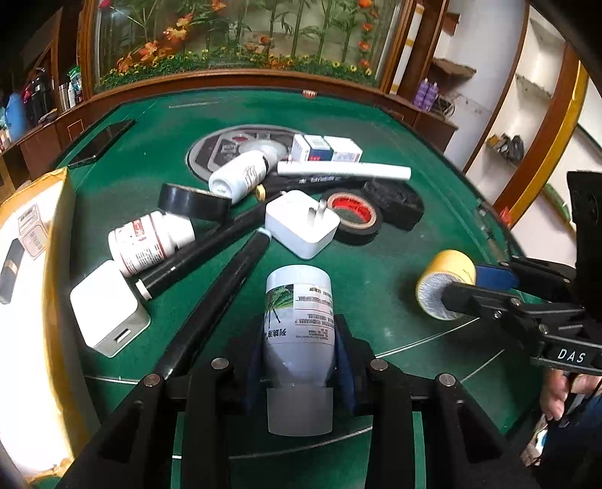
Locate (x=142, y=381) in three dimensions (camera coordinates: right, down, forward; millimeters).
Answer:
(-56, 44, 60)

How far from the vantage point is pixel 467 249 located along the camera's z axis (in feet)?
0.77

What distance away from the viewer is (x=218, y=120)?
1.102 feet

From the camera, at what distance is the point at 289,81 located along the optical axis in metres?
0.97

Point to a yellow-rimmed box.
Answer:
[34,263]

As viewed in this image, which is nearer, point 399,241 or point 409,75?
point 399,241

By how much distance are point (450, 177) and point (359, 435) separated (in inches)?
18.26

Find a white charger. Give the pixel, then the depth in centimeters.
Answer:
(301,228), 16.3 centimeters

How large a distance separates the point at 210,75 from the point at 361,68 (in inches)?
34.67

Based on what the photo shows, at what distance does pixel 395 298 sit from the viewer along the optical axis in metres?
0.17

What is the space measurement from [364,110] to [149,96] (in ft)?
2.04

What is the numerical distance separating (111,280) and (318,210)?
0.16 m

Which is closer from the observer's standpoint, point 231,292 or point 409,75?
point 231,292

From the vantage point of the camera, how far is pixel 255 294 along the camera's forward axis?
15.4cm

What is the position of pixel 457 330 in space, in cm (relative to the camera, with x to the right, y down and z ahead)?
(14.0, 6.2, 16.1)

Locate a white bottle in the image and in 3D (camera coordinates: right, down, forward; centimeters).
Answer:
(299, 324), at (0.1, 2.8, 9.7)

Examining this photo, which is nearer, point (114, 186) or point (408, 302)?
point (408, 302)

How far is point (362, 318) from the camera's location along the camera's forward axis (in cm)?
15.6

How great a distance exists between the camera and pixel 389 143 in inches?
15.60

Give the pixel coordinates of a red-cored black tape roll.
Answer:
(354, 216)

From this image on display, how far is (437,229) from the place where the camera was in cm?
24.4
